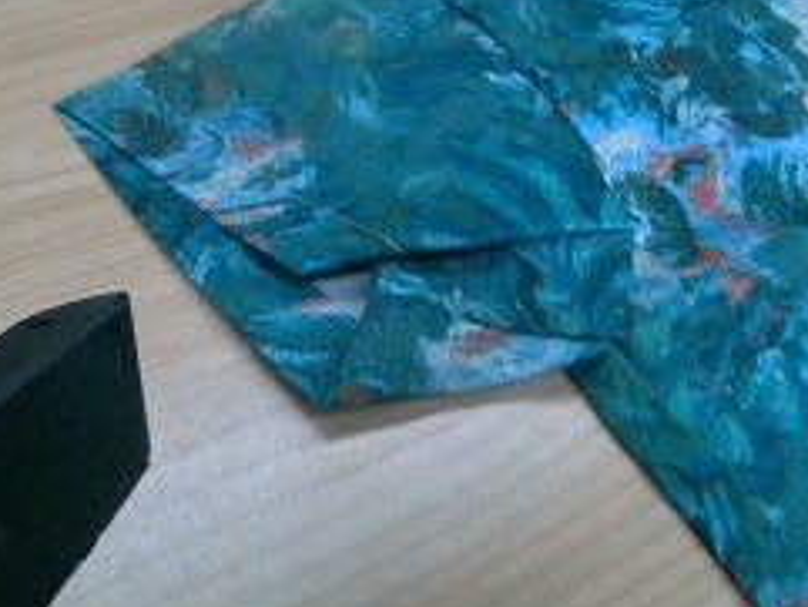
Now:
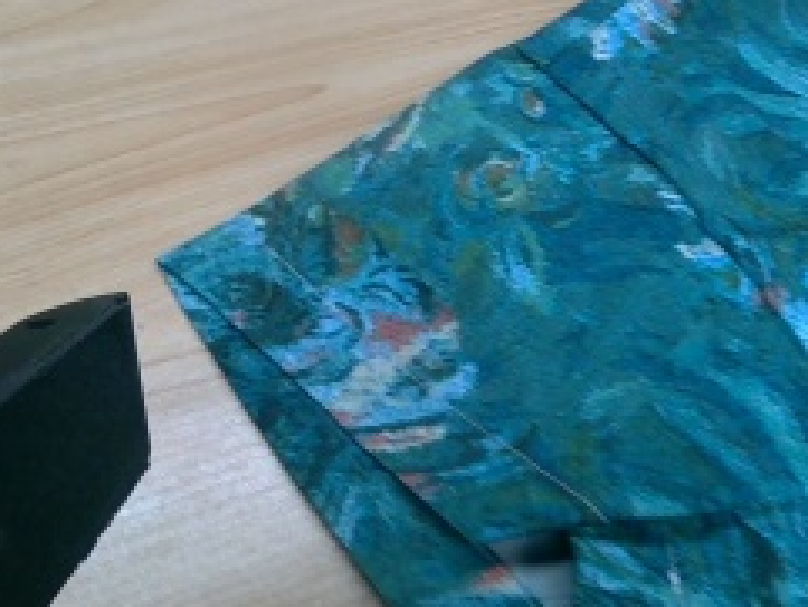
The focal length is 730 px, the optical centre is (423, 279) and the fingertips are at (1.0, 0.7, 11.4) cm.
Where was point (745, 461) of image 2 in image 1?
[520, 212]
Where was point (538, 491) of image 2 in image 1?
[349, 235]
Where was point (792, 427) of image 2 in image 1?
[564, 191]
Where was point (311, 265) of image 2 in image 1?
[182, 102]
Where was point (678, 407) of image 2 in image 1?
[475, 183]
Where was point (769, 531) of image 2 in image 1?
[535, 258]
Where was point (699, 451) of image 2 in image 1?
[485, 208]
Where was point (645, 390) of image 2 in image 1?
[449, 174]
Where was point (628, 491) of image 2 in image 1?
[421, 231]
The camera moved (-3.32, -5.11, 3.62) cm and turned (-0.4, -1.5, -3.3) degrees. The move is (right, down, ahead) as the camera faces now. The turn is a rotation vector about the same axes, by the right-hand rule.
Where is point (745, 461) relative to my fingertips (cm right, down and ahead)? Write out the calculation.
Same point in image 1: (520, 212)
Lens distortion: small
Corrected for the turn = (520, 212) rotated by (0.4, 1.5, 3.3) degrees = (543, 213)
Parallax in y = 213 - 461 = -248 px
Pixels from centre = 213 - 279 = -66 px
Depth = (focal length × move down - pixels from centre × move ahead) / parallax = (730 × (-5.11) - (-66) × 3.62) / (-248) = (-3730.3 - (-238.92)) / (-248) = -3491.38 / (-248) = 14.1 cm
Right of the camera = (x - centre x) × depth / focal length = (745 - 423) × 14.1 / 730 = 6.2 cm
Down from the camera = (y - centre y) × depth / focal length = (461 - 279) × 14.1 / 730 = 3.5 cm
From the fingertips = (right, down, depth) - fingertips = (6.2, 3.5, 14.1) - (1.0, 0.7, 11.4) = (5.2, 2.8, 2.7) cm
Between the fingers? no
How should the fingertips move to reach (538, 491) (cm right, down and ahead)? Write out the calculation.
Same point in image 1: (349, 235)
Lens distortion: small
Corrected for the turn = (349, 235) rotated by (0.4, 1.5, 3.3) degrees = (371, 226)
Parallax in y = 226 - 491 = -265 px
Pixels from centre = 226 - 279 = -53 px
Depth = (focal length × move down - pixels from centre × move ahead) / parallax = (730 × (-5.11) - (-53) × 3.62) / (-265) = (-3730.3 - (-191.86)) / (-265) = -3538.44 / (-265) = 13.4 cm
Right of the camera = (x - centre x) × depth / focal length = (538 - 423) × 13.4 / 730 = 2.1 cm
Down from the camera = (y - centre y) × depth / focal length = (491 - 279) × 13.4 / 730 = 3.9 cm
From the fingertips = (right, down, depth) - fingertips = (2.1, 3.9, 13.4) - (1.0, 0.7, 11.4) = (1.1, 3.2, 2.0) cm
Between the fingers? no
